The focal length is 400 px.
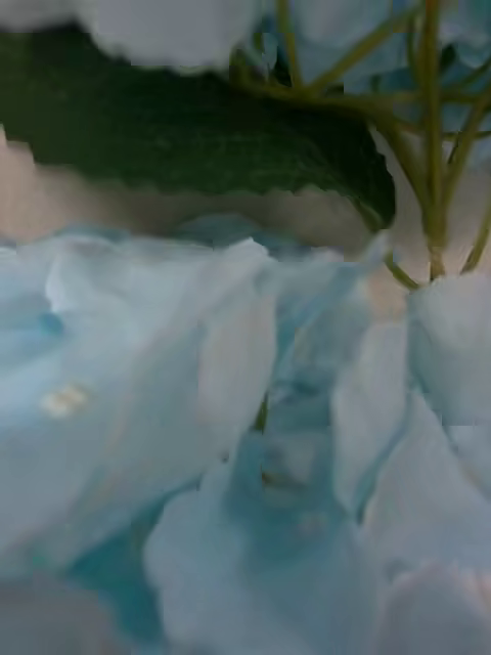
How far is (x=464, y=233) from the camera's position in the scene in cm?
12.8

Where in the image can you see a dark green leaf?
(195, 134)
